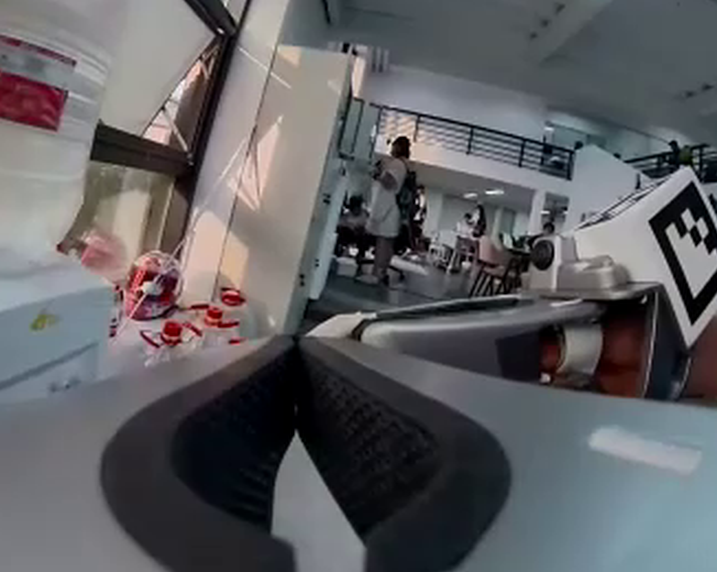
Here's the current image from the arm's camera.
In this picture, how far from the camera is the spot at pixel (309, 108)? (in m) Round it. approx. 1.46 m
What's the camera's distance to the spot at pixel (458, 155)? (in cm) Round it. approx. 566 cm
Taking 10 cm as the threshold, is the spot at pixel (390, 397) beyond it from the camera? no
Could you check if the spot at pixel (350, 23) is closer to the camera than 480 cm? yes
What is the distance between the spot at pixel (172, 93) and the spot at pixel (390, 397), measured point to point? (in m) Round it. approx. 1.76 m
